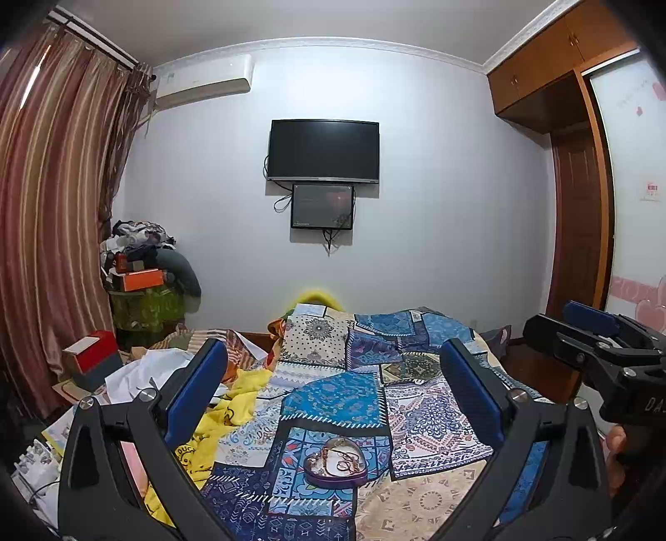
I need to know which of the dark television at (324, 150) and the heart-shaped jewelry box at (335, 462) is farther from the camera.
Answer:
The dark television, I'd say.
Depth estimate for the patchwork quilt at (337, 399), please.
Answer:
Maybe 526 millimeters.
What distance is pixel (295, 416) from the camera at?
Answer:
Depth: 450 millimeters.
Is pixel (443, 312) set back farther from the camera than pixel (118, 299)?
Answer:
yep
